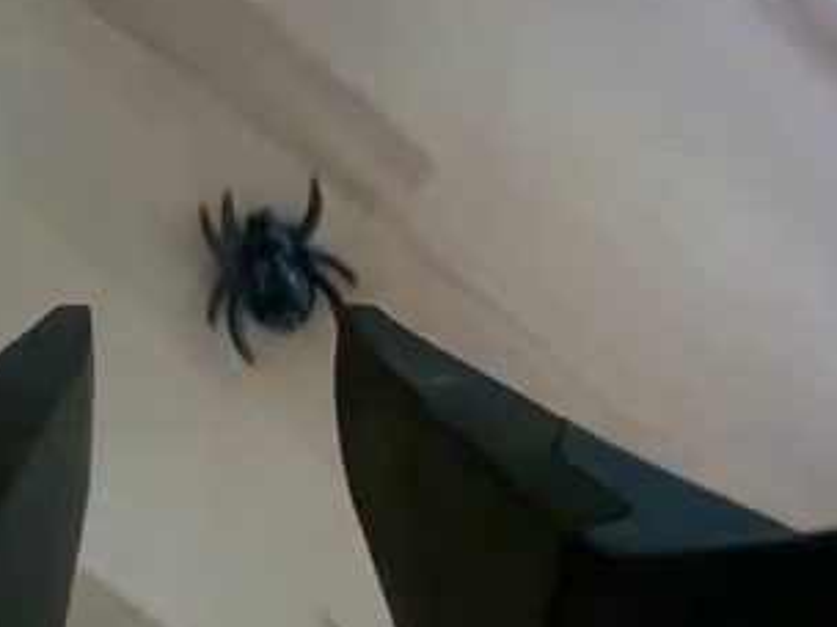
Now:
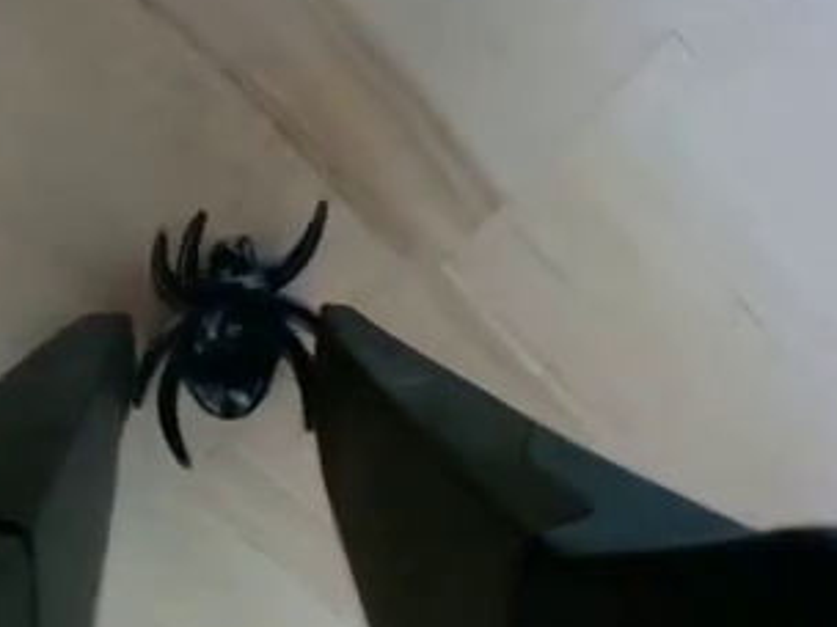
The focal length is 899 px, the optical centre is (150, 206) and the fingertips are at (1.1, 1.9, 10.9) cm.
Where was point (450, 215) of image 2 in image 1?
[396, 180]
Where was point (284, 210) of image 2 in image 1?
[283, 185]
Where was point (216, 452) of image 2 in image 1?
[276, 357]
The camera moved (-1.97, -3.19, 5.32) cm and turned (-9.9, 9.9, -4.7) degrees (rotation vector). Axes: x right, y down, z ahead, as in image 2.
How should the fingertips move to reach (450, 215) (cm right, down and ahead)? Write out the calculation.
Same point in image 1: (396, 180)
Lens distortion: small
Without the rotation = (396, 180) rotated by (9.9, -9.9, 4.7) degrees = (245, 39)
Parallax in x = 245 − 450 = -205 px
Pixels from centre = 245 − 150 = 95 px
Depth = (focal length × move right − pixels from centre × move ahead) / parallax = (899 × (-1.97) − 95 × 5.32) / (-205) = (-1771.03 − 505.4) / (-205) = -2276.43 / (-205) = 11.1 cm
Right of the camera = (x − centre x) × depth / focal length = (450 − 150) × 11.1 / 899 = 3.7 cm
Down from the camera = (y − centre y) × depth / focal length = (215 − 206) × 11.1 / 899 = 0.1 cm
Offset = (right, down, depth) − fingertips = (3.7, 0.1, 11.1) − (1.1, 1.9, 10.9) = (2.6, -1.8, 0.2) cm
Is that point where the fingertips would close? maybe
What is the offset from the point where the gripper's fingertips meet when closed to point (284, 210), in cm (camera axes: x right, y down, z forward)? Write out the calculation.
Same point in image 1: (283, 185)
Lens distortion: small
Without the rotation = (283, 185) rotated by (9.9, -9.9, 4.7) degrees = (135, 33)
Parallax in y = 33 − 210 = -177 px
Pixels from centre = 33 − 206 = -173 px
Depth = (focal length × move down − pixels from centre × move ahead) / parallax = (899 × (-3.19) − (-173) × 5.32) / (-177) = (-2867.81 − (-920.36)) / (-177) = -1947.45 / (-177) = 11.0 cm
Right of the camera = (x − centre x) × depth / focal length = (284 − 150) × 11.0 / 899 = 1.6 cm
Down from the camera = (y − centre y) × depth / focal length = (210 − 206) × 11.0 / 899 = 0.0 cm
Offset = (right, down, depth) − fingertips = (1.6, 0.0, 11.0) − (1.1, 1.9, 10.9) = (0.5, -1.9, 0.1) cm
Is that point where the fingertips would close? maybe
